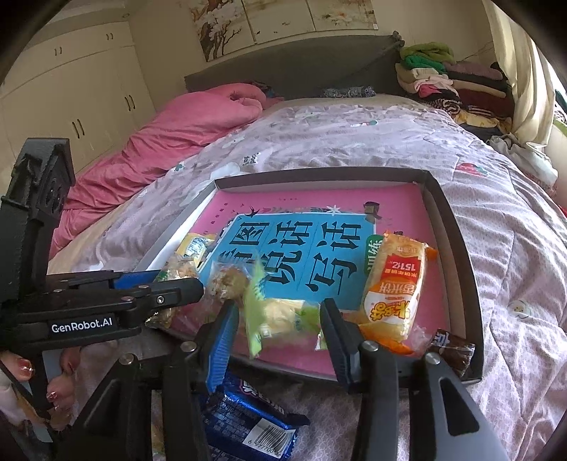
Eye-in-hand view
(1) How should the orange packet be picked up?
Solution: Grip it gently around the middle so the wrapper doesn't tear and the contents aren't crushed.
(2) Depth of the blue packet at (248, 418) from the viewer? I need it in inches.
Solution: 3.5 inches.
(3) Range to the spot at (454, 348)? I need it in inches.
Solution: 3.1 inches.
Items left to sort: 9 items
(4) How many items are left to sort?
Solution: 9 items
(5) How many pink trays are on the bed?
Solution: There is one pink tray on the bed.
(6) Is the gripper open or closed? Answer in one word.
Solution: Open
